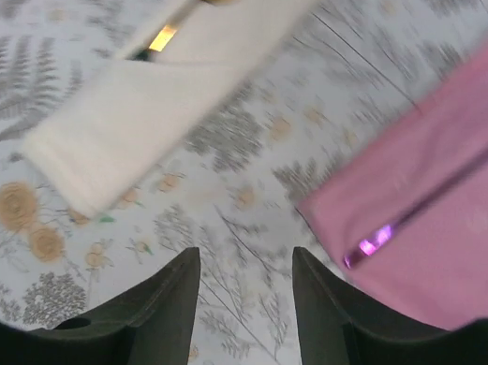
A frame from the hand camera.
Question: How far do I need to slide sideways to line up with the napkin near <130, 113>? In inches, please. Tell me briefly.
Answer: Around 3.4 inches to the left.

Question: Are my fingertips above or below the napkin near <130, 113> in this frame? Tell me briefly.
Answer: In the frame, the fingertips are below the napkin near <130, 113>.

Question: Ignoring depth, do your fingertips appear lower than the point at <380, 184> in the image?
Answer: Yes.

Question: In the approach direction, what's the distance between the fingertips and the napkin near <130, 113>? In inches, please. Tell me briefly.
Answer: 5.8 inches along the approach axis.

